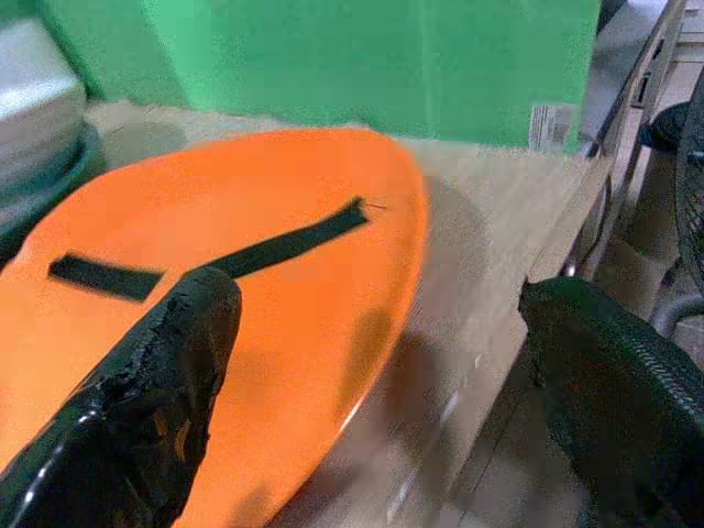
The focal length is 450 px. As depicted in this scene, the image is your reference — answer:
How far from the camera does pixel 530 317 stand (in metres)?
0.096

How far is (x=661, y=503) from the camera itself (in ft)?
0.199

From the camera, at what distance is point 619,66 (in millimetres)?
302

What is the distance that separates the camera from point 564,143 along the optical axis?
0.224 m

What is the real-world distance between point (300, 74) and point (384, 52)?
71 millimetres

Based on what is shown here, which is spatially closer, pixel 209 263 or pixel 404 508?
pixel 404 508

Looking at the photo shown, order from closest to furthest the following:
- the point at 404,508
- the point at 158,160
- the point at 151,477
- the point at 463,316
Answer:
the point at 151,477 < the point at 404,508 < the point at 463,316 < the point at 158,160

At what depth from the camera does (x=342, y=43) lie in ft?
0.868

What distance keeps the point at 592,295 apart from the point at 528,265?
0.345 feet

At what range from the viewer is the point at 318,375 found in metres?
0.150

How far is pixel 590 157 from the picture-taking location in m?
0.221

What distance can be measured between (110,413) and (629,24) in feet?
1.431

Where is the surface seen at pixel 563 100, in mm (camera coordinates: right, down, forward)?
(102, -75, 212)

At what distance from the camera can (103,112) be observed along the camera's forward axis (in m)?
0.456

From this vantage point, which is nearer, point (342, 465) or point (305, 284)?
point (342, 465)

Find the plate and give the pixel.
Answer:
[276, 307]

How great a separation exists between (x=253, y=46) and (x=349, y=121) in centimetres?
8.8

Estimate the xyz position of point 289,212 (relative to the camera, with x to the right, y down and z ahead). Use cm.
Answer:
(-3.0, -2.2, 22.3)
